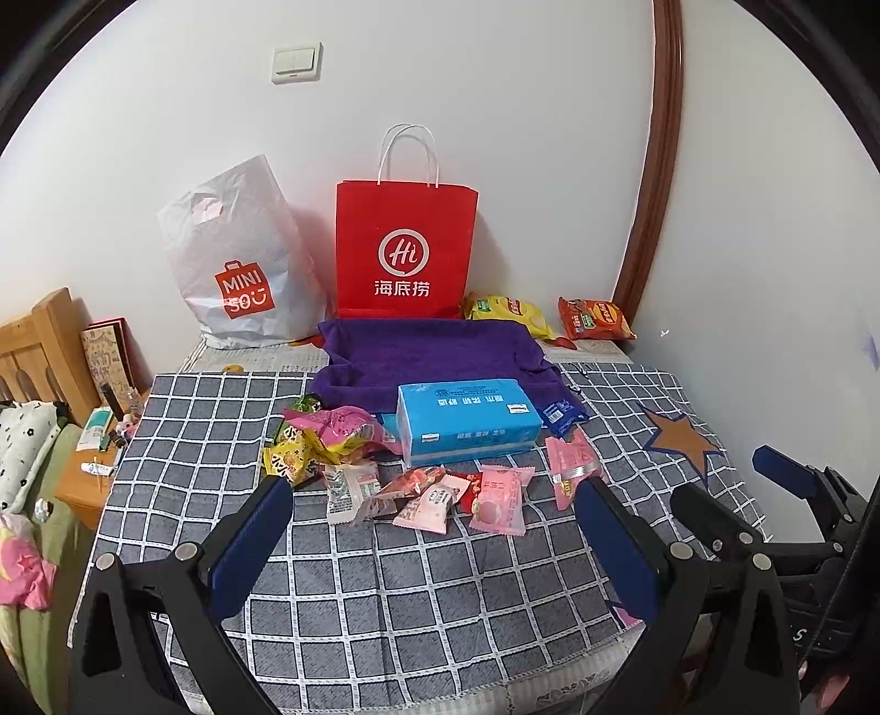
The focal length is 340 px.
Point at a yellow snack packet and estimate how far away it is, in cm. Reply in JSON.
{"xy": [493, 306], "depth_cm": 66.1}
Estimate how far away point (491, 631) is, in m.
0.23
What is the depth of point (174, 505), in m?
0.27
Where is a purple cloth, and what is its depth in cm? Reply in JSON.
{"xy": [374, 356], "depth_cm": 54.4}
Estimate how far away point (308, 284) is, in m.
0.53
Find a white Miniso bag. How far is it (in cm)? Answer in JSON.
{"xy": [242, 269], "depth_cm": 44.7}
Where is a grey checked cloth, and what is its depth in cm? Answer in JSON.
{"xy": [356, 616], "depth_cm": 22.6}
